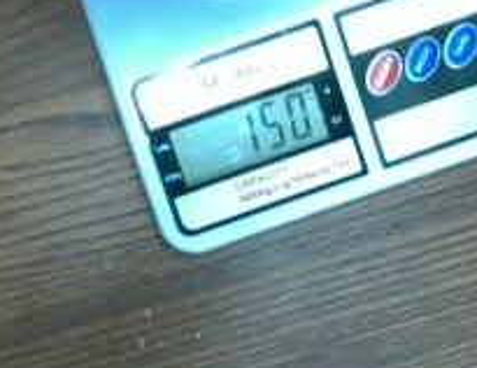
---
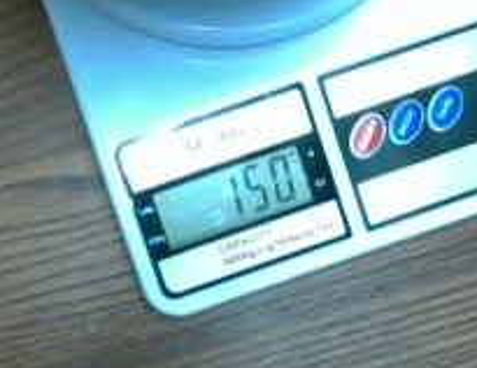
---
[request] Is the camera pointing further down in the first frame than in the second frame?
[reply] yes
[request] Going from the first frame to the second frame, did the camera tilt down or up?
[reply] up
